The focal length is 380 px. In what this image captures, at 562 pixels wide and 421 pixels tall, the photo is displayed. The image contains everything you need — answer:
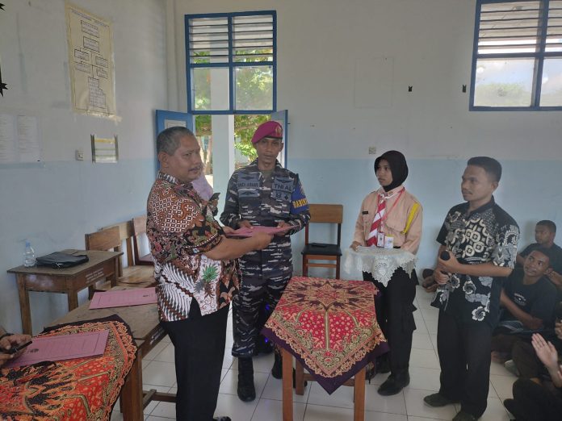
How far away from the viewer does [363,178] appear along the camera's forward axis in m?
4.86

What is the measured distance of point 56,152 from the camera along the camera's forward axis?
3094 millimetres

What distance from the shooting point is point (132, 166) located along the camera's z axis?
4234 mm

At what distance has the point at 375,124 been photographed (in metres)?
4.75

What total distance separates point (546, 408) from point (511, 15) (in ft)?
14.1

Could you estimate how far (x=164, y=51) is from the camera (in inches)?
193

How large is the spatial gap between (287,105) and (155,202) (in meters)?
3.63

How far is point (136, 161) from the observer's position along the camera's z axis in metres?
4.31

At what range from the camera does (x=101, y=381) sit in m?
1.23

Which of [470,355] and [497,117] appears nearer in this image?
[470,355]

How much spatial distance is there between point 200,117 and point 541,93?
8.81 m

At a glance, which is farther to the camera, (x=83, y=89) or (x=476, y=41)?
(x=476, y=41)

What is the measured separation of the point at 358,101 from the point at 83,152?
10.3ft

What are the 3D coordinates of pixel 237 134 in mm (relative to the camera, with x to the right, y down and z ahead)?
(-1344, -2374, 11953)

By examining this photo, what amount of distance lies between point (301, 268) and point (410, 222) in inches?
114

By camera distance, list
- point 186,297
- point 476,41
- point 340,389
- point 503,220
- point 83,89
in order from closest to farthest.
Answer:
point 186,297, point 503,220, point 340,389, point 83,89, point 476,41

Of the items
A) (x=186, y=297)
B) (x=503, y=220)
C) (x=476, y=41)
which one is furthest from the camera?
(x=476, y=41)

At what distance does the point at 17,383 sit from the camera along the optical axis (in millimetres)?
1182

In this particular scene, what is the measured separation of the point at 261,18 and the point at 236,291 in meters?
4.11

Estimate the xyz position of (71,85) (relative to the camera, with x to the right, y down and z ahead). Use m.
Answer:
(-1.77, -1.05, 3.24)

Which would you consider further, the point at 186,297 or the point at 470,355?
the point at 470,355

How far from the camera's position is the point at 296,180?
8.60 feet

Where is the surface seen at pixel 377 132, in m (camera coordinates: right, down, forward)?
(1.20, -0.97, 4.76)
